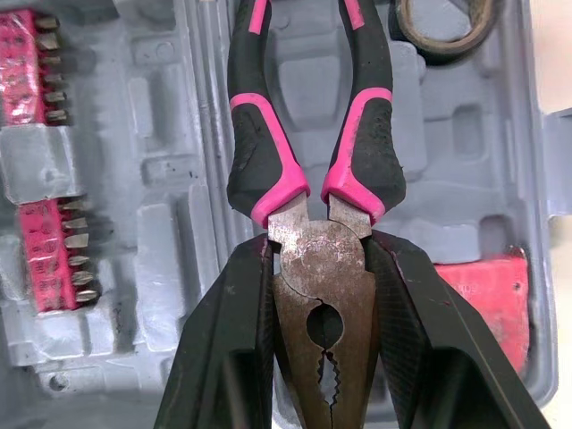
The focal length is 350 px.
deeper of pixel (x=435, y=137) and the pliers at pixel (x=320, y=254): Pixel (x=435, y=137).
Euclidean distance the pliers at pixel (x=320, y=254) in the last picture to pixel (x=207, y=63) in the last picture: 9.6 cm.
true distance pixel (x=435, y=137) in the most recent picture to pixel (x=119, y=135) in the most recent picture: 13.5 cm.
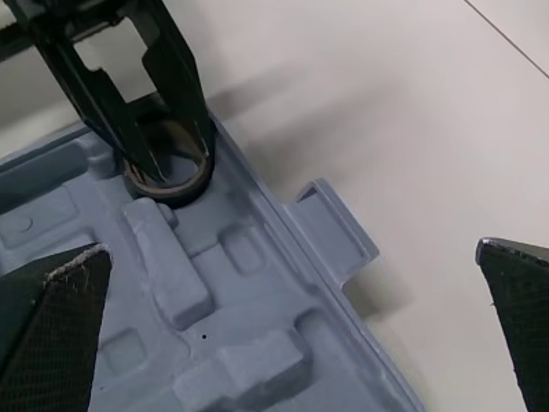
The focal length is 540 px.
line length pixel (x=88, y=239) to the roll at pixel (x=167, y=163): 4.8 cm.
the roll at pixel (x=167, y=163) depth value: 24.1 cm.
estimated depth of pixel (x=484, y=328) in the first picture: 6.1 cm.
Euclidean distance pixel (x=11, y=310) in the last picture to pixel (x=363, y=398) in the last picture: 16.2 cm.
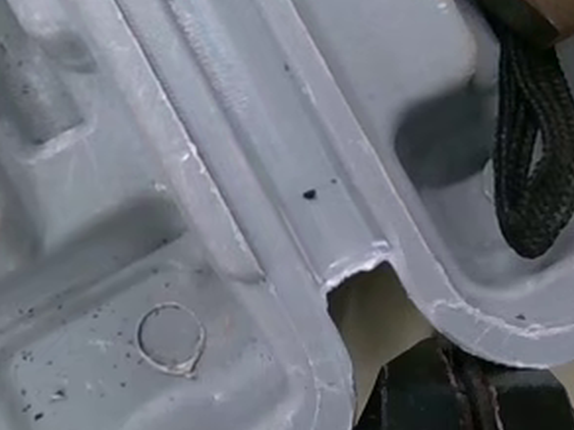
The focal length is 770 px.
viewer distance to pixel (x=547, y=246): 8.8 cm.
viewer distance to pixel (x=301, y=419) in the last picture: 8.0 cm.
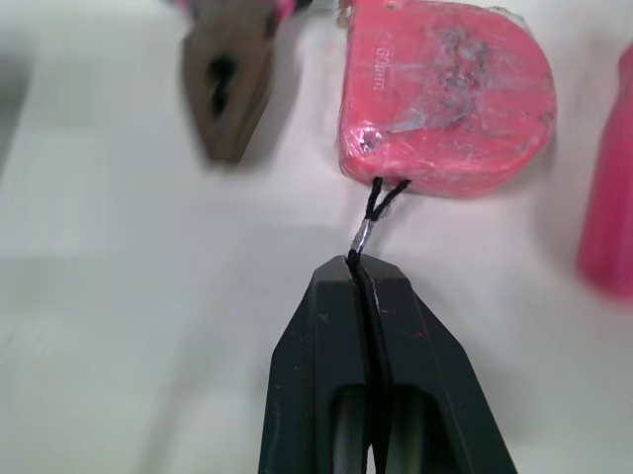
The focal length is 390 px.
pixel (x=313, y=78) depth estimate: 11.9 cm.
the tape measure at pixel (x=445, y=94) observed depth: 9.8 cm.
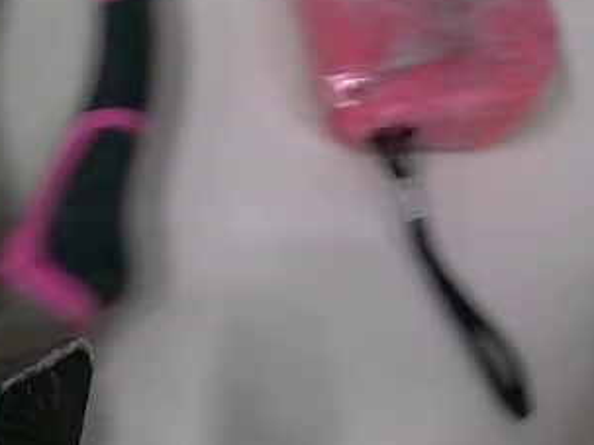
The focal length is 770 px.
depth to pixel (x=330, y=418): 14.4 cm.
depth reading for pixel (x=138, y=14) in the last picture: 16.7 cm.
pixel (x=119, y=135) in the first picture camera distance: 15.0 cm.
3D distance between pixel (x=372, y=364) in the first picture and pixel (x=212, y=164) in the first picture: 9.3 cm.
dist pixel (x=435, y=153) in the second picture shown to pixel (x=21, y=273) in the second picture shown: 23.5 cm.
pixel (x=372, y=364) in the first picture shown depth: 8.0 cm.
